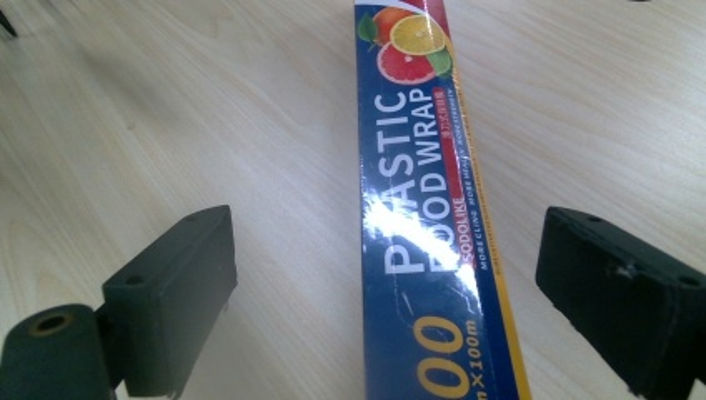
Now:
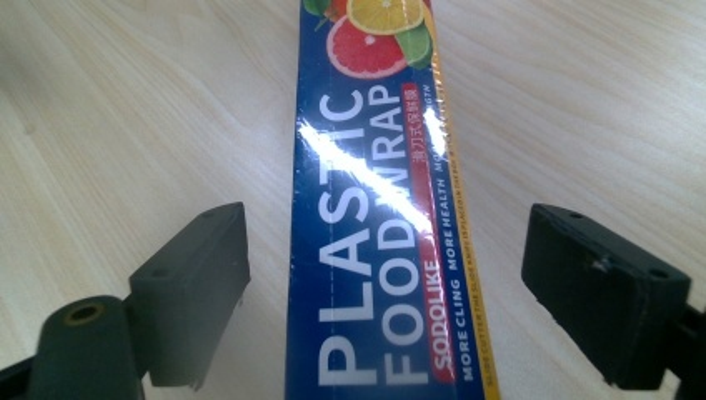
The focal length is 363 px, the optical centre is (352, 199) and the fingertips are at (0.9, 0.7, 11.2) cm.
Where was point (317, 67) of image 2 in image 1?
[371, 76]
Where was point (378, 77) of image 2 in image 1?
[415, 83]
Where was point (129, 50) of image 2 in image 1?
[205, 67]
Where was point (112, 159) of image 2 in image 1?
[197, 149]
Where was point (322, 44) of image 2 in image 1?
[373, 61]
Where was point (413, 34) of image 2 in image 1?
[439, 55]
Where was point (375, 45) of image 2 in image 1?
[412, 62]
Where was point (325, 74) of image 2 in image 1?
[377, 80]
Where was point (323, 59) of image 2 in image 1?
[375, 71]
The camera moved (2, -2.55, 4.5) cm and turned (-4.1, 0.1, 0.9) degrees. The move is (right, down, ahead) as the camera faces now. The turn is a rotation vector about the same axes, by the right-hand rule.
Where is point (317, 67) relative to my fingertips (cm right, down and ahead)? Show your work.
Match in image 1: (371, 76)
Lens distortion: small
Without the rotation = (371, 76) rotated by (4.1, -0.1, -0.9) degrees = (369, 46)
Disparity in x = 369 - 317 = 52 px
Pixels from centre = 369 - 352 = 17 px
Depth = (focal length × move right - pixels from centre × move ahead) / disparity = (363 × 2 - 17 × 4.5) / 52 = (726 - 76.5) / 52 = 649.5 / 52 = 12.5 cm
Right of the camera = (x - centre x) × depth / focal length = (317 - 352) × 12.5 / 363 = -1.2 cm
Down from the camera = (y - centre y) × depth / focal length = (67 - 199) × 12.5 / 363 = -4.5 cm
From the fingertips = (right, down, depth) - fingertips = (-1.2, -4.5, 12.5) - (0.9, 0.7, 11.2) = (-2.1, -5.2, 1.3) cm
Is that point where the fingertips would close? no
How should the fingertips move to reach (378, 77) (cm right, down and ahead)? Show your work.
Match in image 1: (415, 83)
Lens distortion: small
Without the rotation = (415, 83) rotated by (4.1, -0.1, -0.9) degrees = (414, 53)
Disparity in x = 414 - 378 = 36 px
Pixels from centre = 414 - 352 = 62 px
Depth = (focal length × move right - pixels from centre × move ahead) / disparity = (363 × 2 - 62 × 4.5) / 36 = (726 - 279) / 36 = 447 / 36 = 12.4 cm
Right of the camera = (x - centre x) × depth / focal length = (378 - 352) × 12.4 / 363 = 0.9 cm
Down from the camera = (y - centre y) × depth / focal length = (77 - 199) × 12.4 / 363 = -4.2 cm
From the fingertips = (right, down, depth) - fingertips = (0.9, -4.2, 12.4) - (0.9, 0.7, 11.2) = (0.0, -4.9, 1.2) cm
Is that point where the fingertips would close? no
